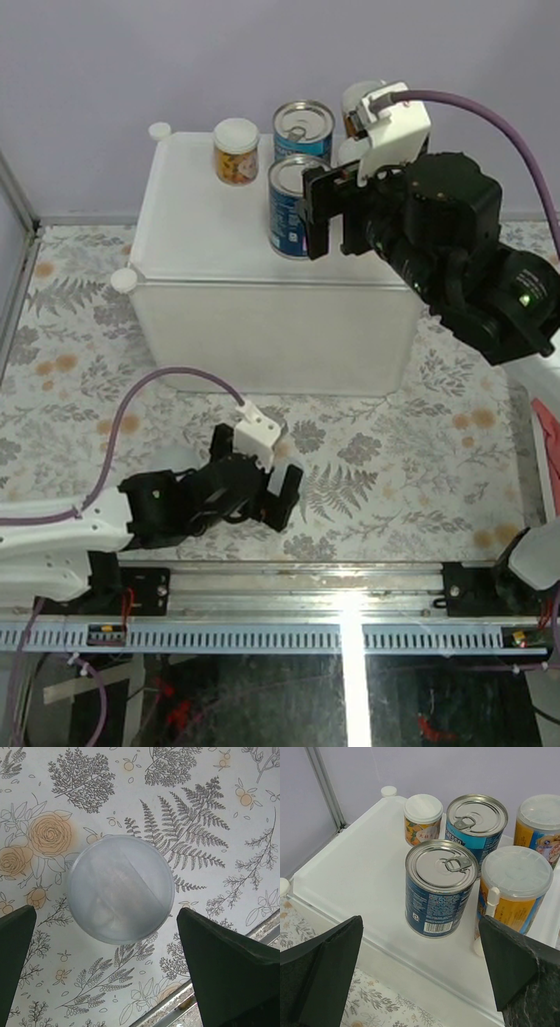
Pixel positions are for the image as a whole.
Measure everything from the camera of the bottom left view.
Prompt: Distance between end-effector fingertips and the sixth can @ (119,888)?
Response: 19 mm

